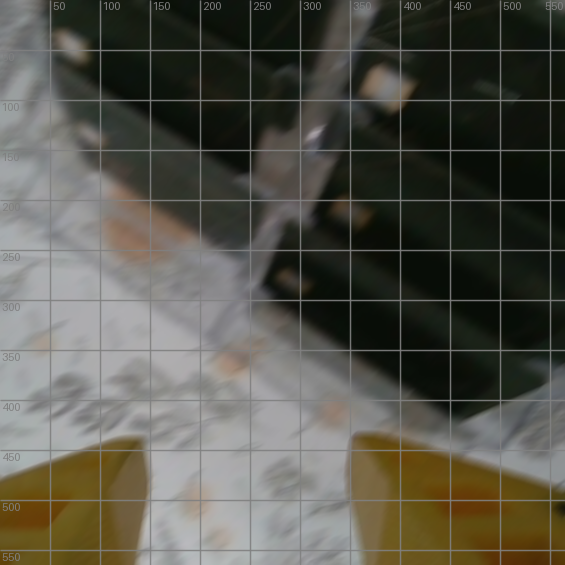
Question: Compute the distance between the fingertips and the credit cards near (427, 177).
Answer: 8.1 cm

